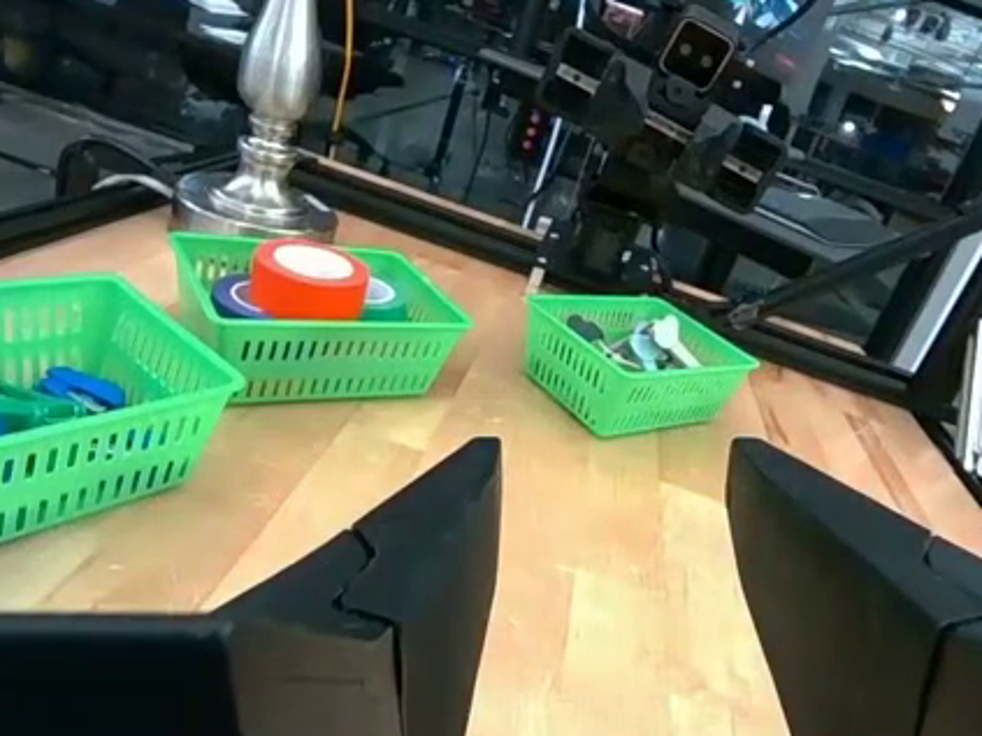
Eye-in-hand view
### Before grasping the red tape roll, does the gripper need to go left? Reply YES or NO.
YES

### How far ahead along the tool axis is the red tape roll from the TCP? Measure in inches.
About 11.1 inches

